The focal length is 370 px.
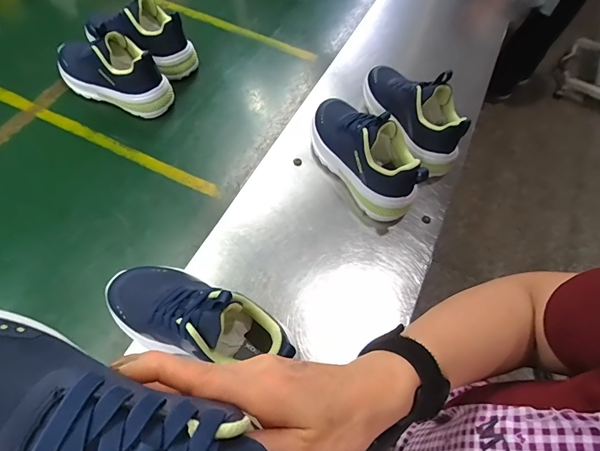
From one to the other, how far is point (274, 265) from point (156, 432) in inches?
11.76

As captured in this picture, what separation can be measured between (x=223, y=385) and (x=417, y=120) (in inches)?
16.55

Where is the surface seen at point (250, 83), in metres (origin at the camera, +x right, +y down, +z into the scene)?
(-0.086, -0.247, 0.646)

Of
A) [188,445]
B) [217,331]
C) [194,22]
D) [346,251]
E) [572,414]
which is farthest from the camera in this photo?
[194,22]

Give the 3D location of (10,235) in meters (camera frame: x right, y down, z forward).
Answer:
(-0.373, 0.013, 0.476)

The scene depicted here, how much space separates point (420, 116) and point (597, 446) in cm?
38.7

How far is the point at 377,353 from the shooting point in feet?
0.847

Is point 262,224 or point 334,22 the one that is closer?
point 262,224

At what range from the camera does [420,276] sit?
0.451 m

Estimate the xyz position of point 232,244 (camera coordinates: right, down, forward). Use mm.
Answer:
(-83, 23, 456)

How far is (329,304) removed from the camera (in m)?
0.426

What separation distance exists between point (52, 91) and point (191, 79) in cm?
22.3

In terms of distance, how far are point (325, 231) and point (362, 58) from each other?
0.863 m

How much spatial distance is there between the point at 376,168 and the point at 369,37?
838 millimetres

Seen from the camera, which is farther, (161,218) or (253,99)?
(253,99)

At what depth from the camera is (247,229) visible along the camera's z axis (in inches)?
18.41

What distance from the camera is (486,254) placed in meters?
1.274

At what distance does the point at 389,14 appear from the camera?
1.047 m

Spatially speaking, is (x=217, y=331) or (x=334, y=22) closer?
(x=217, y=331)

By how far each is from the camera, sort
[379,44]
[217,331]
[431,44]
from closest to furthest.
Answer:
[217,331]
[431,44]
[379,44]

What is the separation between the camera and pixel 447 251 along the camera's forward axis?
4.284 ft

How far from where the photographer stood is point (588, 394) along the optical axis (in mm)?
225

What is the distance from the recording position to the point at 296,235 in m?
0.466
